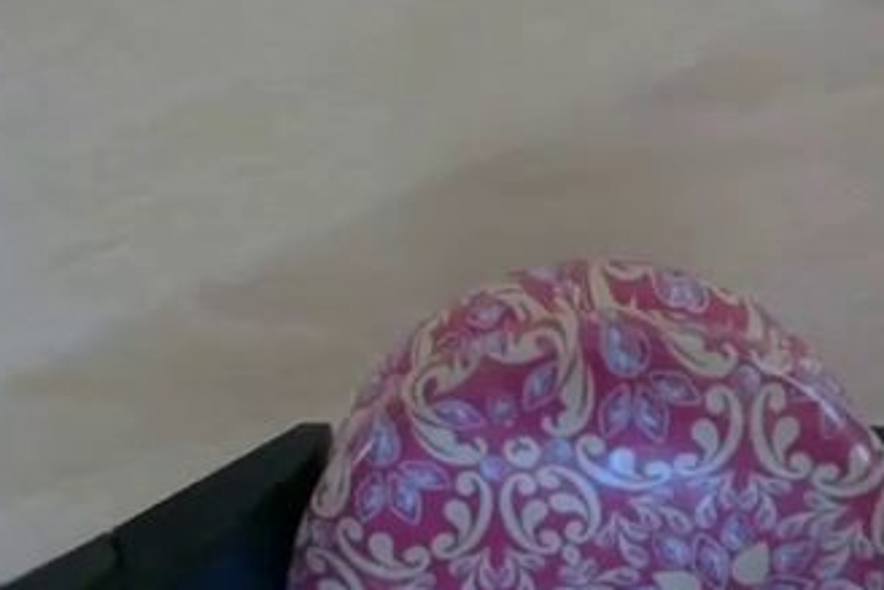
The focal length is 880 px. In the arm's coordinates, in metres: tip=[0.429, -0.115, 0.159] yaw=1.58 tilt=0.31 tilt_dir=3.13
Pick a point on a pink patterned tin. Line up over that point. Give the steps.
Pink patterned tin: at (610, 542)
Spot straight below the gripper: (605, 465)
Offset right in the picture ≈ -0.003 m
Offset up in the picture ≈ 0.000 m
Picture right, in the arm's axes = (cos(yaw), sin(yaw)) = (cos(1.58), sin(1.58)) = (-0.009, 1.000)
Picture up, in the arm's axes = (-sin(yaw), cos(yaw)) = (-1.000, -0.009)
Move = offset right × picture right + offset up × picture up = -0.003 × (-0.009, 1.000) + 0.000 × (-1.000, -0.009) = (0.000, -0.003) m
Target = tip + move = (0.429, -0.115) + (0.000, -0.003) = (0.429, -0.118) m
Length of the move = √(0.000² + (-0.003)²) = 0.003 m
Already lined up (within 0.02 m)? 0.003 < 0.02, so yes
